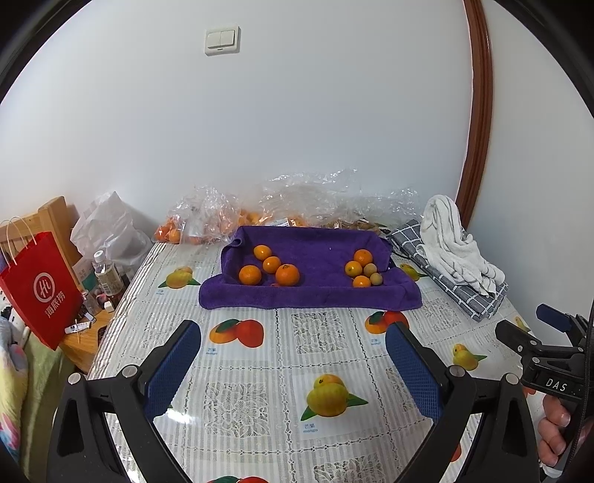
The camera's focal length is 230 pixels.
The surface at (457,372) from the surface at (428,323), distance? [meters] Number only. 0.343
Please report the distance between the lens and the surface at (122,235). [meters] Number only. 0.485
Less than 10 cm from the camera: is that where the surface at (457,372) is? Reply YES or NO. YES
